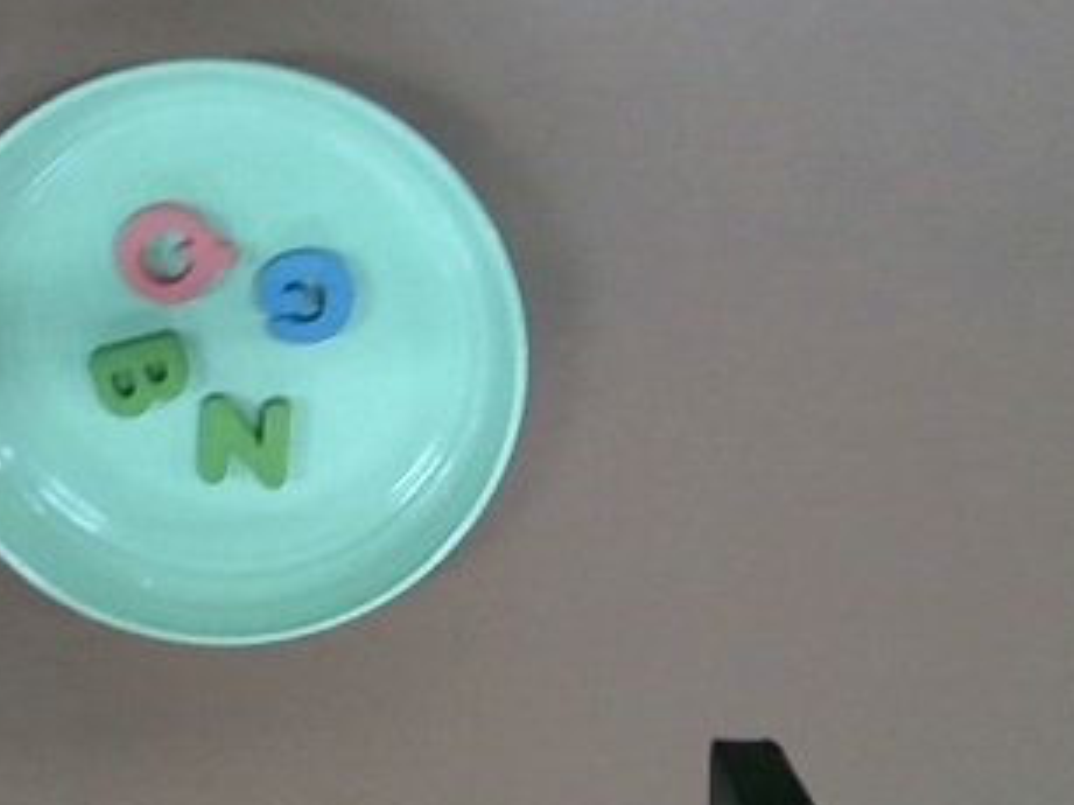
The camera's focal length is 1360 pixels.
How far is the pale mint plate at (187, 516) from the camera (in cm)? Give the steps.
Actual size ≈ 19.8 cm
Edges: (216, 61), (216, 642)
Size in pixels = 642 - 61 = 581 px
Distance = focal length * actual size / size in pixels = 1360 * 19.8 / 581 = 46.3 cm
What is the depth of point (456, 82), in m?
0.434
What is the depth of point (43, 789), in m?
0.506
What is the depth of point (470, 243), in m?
0.432
